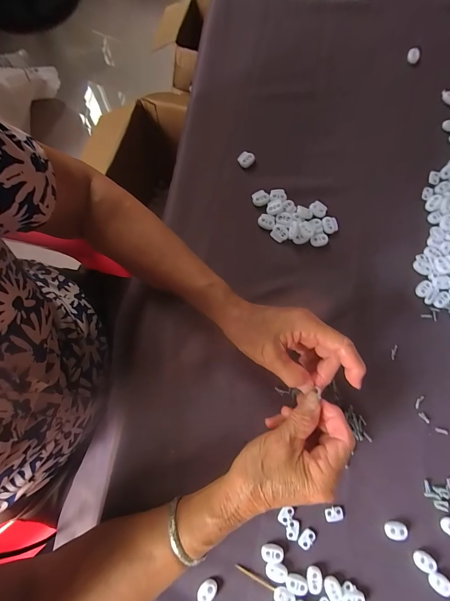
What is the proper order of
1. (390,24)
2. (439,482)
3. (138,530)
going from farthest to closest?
(390,24) > (439,482) > (138,530)

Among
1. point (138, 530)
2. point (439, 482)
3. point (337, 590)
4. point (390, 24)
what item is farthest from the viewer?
point (390, 24)

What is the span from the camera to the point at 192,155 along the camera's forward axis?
40.1cm

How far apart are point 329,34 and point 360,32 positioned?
0.152 ft

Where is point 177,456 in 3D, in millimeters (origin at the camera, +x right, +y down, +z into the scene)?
(-54, 176, 292)

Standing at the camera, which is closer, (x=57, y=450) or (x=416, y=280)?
(x=57, y=450)

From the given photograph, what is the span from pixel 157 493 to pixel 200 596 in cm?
10.5

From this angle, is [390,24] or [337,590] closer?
[337,590]

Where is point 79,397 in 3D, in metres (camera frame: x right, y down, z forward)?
(-0.191, 0.127, 0.337)

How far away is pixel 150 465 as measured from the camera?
0.959ft

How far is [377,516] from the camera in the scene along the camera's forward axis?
292mm

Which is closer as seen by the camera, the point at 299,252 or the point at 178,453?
the point at 178,453

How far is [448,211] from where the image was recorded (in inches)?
14.73

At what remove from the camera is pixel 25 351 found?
0.230 metres

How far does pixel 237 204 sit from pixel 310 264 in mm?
129

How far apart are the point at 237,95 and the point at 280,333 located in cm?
36.5

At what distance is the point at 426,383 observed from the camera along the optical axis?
330 mm

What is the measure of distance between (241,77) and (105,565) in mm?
617

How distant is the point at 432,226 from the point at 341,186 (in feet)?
0.425

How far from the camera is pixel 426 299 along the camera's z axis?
0.351 metres

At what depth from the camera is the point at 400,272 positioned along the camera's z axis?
359mm

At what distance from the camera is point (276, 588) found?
0.268 metres

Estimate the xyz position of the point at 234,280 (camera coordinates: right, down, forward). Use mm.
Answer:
(11, -23, 368)
